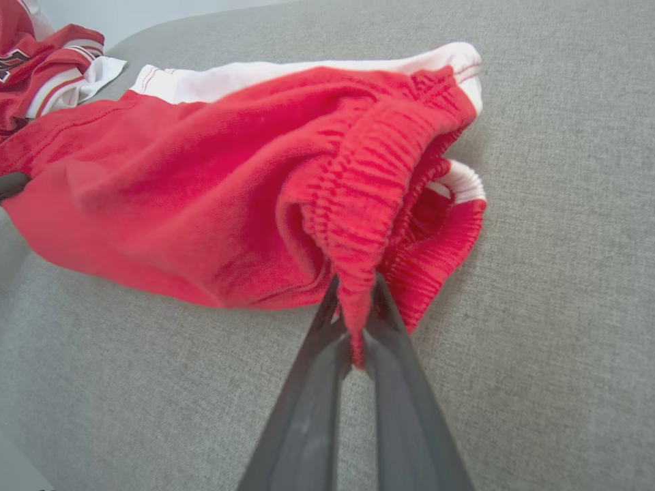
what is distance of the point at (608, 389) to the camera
Looks like 9.2 centimetres.
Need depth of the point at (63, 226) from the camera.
About 18.2 centimetres.
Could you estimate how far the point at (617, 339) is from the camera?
It's roughly 9.7 centimetres from the lens.
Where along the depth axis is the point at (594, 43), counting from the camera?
16.7 centimetres from the camera.
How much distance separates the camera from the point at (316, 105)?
The depth is 10.2 centimetres.
